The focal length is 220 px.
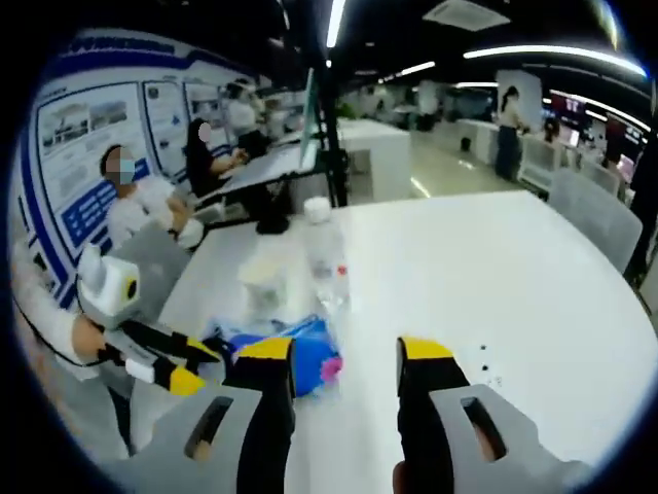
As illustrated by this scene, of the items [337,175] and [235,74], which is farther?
[235,74]

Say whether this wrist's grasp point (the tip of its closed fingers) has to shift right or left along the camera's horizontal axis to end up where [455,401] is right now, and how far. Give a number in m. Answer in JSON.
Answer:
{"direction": "right", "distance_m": 0.026}

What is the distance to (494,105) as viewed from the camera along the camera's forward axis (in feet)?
9.892

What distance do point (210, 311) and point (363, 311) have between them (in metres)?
0.293

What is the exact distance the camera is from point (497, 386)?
0.180 m

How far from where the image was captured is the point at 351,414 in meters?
0.199

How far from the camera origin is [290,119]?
12.961 feet

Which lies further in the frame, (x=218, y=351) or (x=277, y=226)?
(x=277, y=226)

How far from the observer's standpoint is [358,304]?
0.345 meters

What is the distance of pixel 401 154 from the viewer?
184.0 cm

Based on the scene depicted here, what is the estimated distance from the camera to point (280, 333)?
0.300 metres

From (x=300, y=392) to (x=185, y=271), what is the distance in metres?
0.451

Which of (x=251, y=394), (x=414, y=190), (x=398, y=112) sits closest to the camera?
(x=251, y=394)

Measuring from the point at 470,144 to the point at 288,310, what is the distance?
4.760m

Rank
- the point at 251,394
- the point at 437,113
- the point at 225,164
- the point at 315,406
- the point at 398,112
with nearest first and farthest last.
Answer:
the point at 251,394 < the point at 315,406 < the point at 225,164 < the point at 437,113 < the point at 398,112

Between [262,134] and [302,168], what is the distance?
82.16 inches

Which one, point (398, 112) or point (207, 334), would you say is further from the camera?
point (398, 112)

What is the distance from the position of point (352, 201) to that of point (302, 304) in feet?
6.479

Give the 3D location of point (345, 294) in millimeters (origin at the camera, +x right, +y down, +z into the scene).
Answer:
(8, 85, 336)

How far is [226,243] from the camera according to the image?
0.550m

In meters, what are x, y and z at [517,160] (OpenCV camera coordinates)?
(2.561, -1.166, 2.223)

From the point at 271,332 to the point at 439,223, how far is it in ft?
1.467

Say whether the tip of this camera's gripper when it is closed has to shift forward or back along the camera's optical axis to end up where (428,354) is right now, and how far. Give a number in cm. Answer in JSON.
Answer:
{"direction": "back", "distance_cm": 4.5}

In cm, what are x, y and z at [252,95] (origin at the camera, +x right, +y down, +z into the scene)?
(-98.2, -160.9, 187.6)

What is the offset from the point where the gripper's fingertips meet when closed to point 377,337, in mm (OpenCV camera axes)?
(42, 84, 161)

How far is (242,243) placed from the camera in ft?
1.768

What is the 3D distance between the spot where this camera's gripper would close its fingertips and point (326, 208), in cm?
16.7
